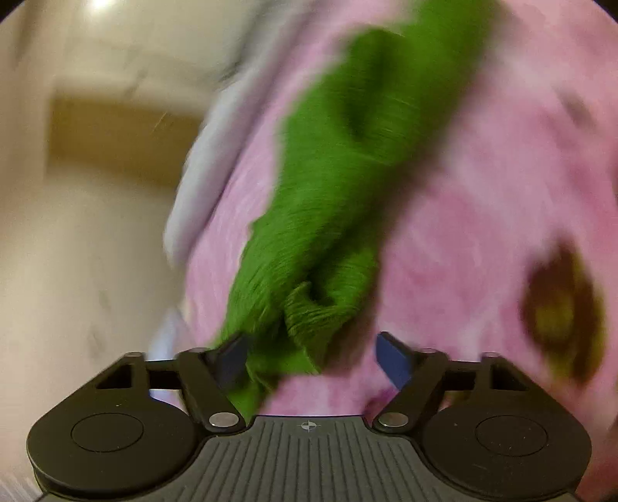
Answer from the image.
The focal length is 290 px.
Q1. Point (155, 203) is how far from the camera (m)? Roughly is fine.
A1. The camera is separated from point (155, 203) by 2.38 metres.

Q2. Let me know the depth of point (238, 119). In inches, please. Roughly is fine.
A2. Point (238, 119) sits 28 inches from the camera.

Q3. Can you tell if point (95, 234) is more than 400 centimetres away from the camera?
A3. No.

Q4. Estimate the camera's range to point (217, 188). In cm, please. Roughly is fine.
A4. Point (217, 188) is at a depth of 90 centimetres.

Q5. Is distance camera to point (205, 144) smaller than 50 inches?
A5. Yes.

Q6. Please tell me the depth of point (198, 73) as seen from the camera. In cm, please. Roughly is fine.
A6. The range from the camera to point (198, 73) is 170 centimetres.

